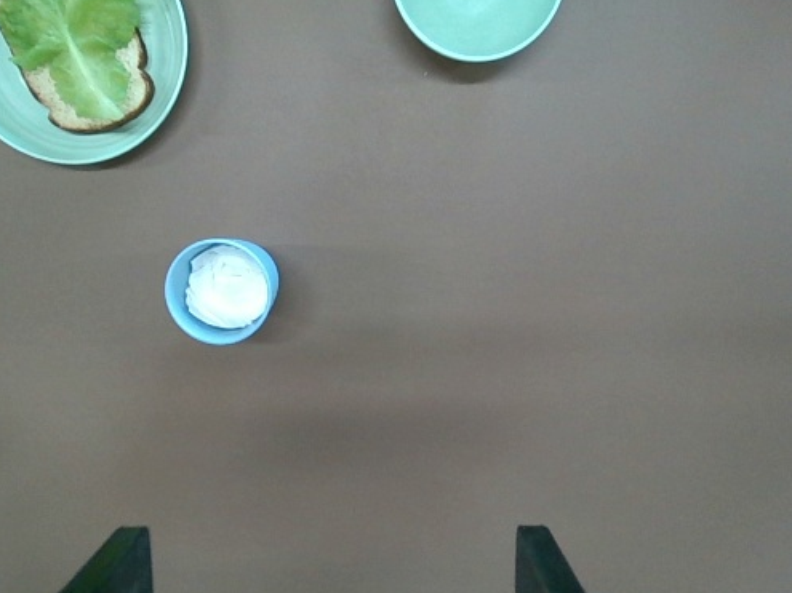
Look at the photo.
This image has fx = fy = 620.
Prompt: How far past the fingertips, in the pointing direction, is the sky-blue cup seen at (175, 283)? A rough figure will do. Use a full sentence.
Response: For the fingertips to be even with the sky-blue cup seen at (175, 283), the arm must advance 31 cm.

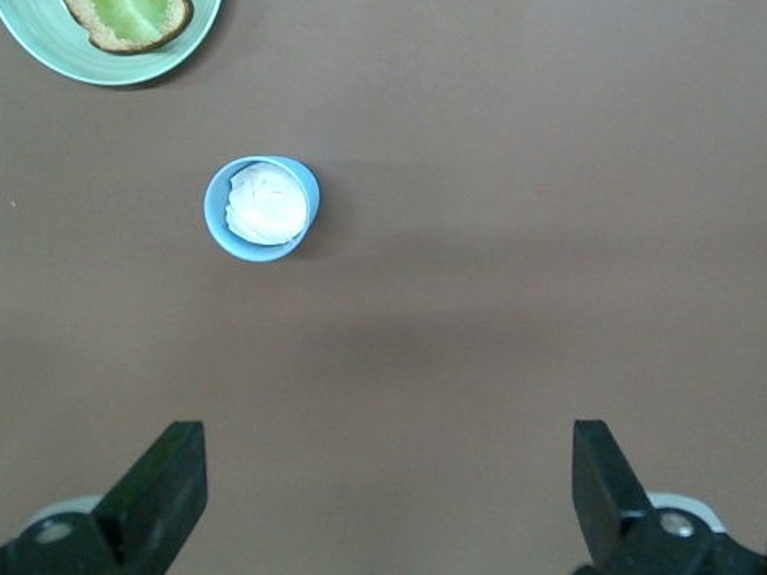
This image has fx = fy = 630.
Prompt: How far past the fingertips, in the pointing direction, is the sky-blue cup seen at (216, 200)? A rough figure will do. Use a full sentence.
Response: For the fingertips to be even with the sky-blue cup seen at (216, 200), the arm must advance 32 cm.

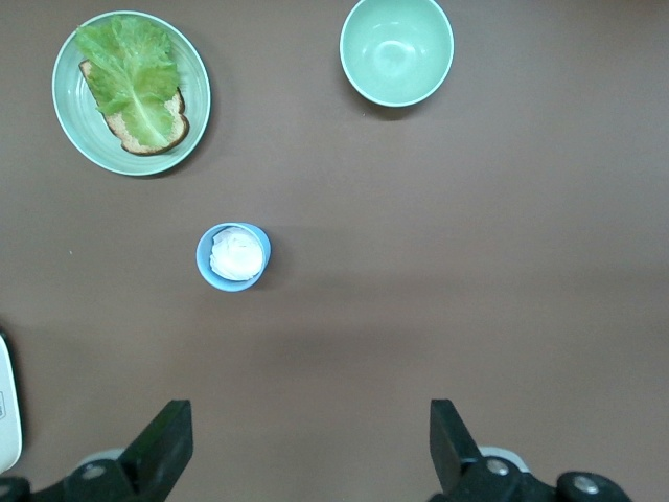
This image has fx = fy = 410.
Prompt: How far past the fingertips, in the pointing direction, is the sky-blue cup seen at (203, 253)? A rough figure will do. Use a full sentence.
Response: For the fingertips to be even with the sky-blue cup seen at (203, 253), the arm must advance 32 cm.

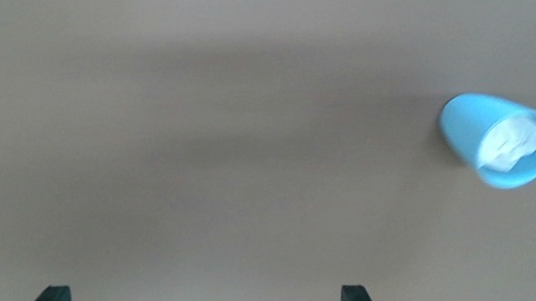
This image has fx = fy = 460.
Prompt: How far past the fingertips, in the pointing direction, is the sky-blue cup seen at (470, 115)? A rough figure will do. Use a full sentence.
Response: For the fingertips to be even with the sky-blue cup seen at (470, 115), the arm must advance 31 cm.

